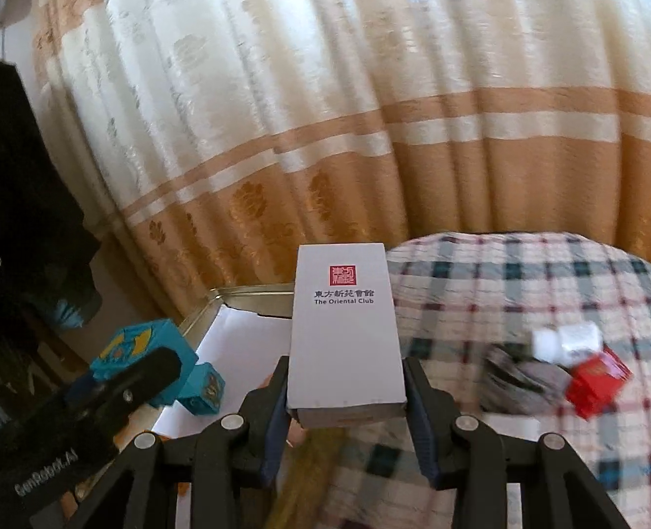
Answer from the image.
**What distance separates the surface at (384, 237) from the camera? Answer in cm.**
roughly 50.4 cm

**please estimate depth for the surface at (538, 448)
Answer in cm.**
roughly 5.5 cm

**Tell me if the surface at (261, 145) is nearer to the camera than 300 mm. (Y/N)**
N

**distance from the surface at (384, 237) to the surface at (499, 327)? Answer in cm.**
roughly 29.4 cm

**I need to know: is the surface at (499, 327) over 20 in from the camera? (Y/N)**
N

